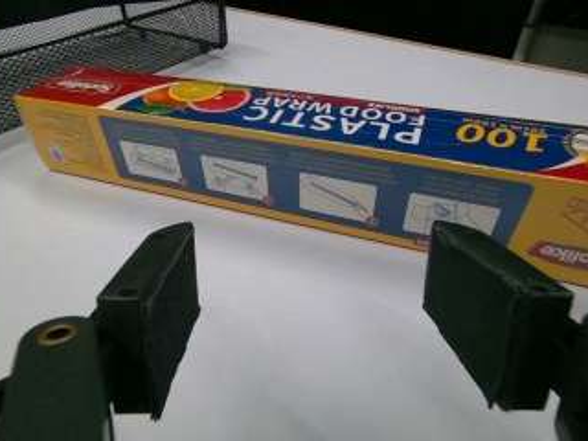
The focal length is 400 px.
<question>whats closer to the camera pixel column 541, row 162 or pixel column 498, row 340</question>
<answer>Pixel column 498, row 340.</answer>
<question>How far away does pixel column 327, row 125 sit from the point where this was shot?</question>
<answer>Roughly 7.6 in.</answer>
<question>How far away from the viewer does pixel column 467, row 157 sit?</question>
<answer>Roughly 6.7 in.</answer>
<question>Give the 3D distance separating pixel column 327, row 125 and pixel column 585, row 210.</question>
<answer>Roughly 4.4 in.</answer>
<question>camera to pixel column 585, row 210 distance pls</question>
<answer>Roughly 6.5 in.</answer>
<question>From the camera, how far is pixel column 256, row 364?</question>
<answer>Roughly 6.3 in.</answer>
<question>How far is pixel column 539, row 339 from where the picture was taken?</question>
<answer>Roughly 2.8 in.</answer>
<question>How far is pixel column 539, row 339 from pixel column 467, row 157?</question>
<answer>Roughly 4.5 in.</answer>
